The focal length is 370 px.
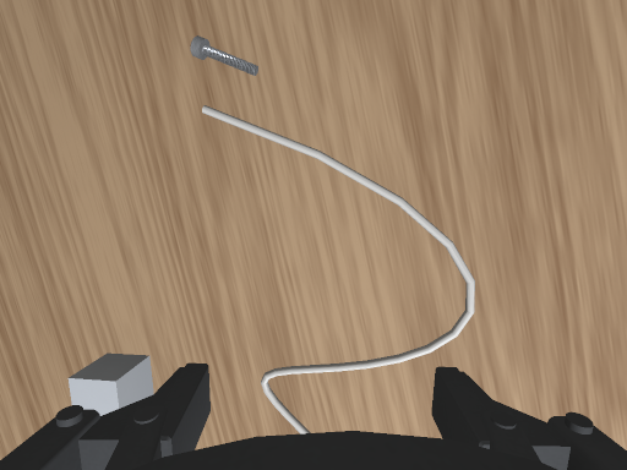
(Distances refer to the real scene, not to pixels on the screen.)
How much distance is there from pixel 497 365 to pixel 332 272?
0.092 m

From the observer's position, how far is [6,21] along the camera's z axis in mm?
199

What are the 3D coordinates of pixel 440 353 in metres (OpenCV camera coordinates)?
(0.063, 0.059, 0.183)

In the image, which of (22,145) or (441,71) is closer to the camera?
(441,71)

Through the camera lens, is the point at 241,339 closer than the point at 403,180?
No

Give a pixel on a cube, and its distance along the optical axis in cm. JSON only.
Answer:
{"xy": [112, 382], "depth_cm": 18.7}

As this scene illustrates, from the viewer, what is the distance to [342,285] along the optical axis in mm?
187

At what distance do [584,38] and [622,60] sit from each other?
18 millimetres

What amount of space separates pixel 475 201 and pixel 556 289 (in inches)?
2.15

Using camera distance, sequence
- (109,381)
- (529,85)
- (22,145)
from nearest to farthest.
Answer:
(529,85)
(109,381)
(22,145)

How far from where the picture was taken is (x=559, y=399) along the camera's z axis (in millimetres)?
176

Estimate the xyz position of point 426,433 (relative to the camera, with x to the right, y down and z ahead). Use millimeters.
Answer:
(59, 103, 191)

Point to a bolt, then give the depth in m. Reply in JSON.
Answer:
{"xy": [207, 50], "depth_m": 0.174}

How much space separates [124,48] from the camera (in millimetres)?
189

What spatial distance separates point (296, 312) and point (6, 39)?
216 mm

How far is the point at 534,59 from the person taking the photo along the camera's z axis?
157 mm

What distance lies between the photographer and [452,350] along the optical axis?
182 millimetres

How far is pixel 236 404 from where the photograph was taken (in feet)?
0.684

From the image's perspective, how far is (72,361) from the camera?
0.738ft
